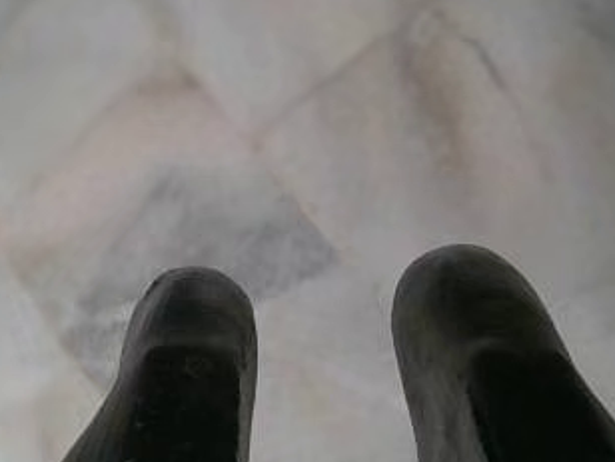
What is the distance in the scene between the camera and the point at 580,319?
2.163 feet

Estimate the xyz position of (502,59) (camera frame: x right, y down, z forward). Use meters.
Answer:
(0.166, -0.146, 0.707)

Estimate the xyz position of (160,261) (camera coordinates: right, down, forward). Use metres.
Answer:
(-0.134, 0.028, 0.729)

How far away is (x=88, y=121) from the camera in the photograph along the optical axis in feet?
2.533

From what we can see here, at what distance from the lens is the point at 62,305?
742 mm

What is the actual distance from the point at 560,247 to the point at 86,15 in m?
0.498

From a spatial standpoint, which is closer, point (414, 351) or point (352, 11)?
point (414, 351)

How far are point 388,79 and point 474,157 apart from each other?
0.337 ft

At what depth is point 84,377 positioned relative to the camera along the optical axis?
725mm

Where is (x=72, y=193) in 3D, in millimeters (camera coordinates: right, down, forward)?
(-223, -35, 760)

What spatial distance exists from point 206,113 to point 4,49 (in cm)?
23.4

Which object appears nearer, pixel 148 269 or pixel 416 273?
pixel 416 273

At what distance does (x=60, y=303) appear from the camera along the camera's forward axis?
0.742 metres

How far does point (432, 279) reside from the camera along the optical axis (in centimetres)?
9.7

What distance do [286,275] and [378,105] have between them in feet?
0.555

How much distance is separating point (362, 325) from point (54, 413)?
294 millimetres

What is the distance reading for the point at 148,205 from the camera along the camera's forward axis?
74.1cm

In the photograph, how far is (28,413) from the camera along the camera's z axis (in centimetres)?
73.1

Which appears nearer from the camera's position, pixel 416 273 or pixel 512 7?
pixel 416 273

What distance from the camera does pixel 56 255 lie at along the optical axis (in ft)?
2.467

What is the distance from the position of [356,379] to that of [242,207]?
182 millimetres
